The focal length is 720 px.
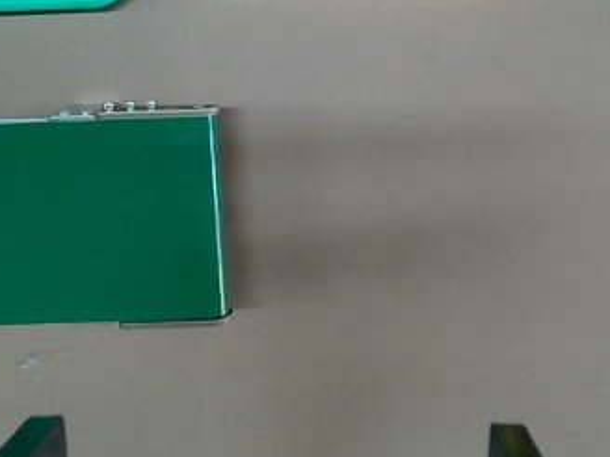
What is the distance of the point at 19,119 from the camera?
1.690 feet

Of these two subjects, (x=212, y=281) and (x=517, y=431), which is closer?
(x=517, y=431)

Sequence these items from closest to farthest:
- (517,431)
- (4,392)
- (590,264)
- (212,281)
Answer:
(517,431) < (212,281) < (590,264) < (4,392)

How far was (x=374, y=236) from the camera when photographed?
59.1cm

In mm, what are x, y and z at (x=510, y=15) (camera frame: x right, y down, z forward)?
(157, -163, 533)

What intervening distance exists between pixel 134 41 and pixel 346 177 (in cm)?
19.5

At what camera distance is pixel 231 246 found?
1.951 ft

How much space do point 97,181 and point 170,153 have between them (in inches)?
2.17

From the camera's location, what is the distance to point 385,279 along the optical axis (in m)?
0.603

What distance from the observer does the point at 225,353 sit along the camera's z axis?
0.626m

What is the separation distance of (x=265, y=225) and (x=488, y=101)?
204mm

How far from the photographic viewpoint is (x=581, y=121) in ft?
1.831

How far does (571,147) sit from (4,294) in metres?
0.447

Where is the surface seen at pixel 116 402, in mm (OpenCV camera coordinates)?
(-163, 150, 643)

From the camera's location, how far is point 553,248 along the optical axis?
59.2 centimetres

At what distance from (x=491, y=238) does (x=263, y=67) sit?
0.232 meters

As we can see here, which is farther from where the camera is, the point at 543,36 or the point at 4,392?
the point at 4,392

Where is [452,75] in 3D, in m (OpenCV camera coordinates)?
(0.115, -0.119, 0.548)

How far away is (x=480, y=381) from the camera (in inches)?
24.86

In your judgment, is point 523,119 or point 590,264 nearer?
point 523,119

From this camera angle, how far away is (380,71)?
548mm

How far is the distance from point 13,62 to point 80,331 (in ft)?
0.749

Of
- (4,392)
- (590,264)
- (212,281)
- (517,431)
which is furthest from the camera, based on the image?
(4,392)
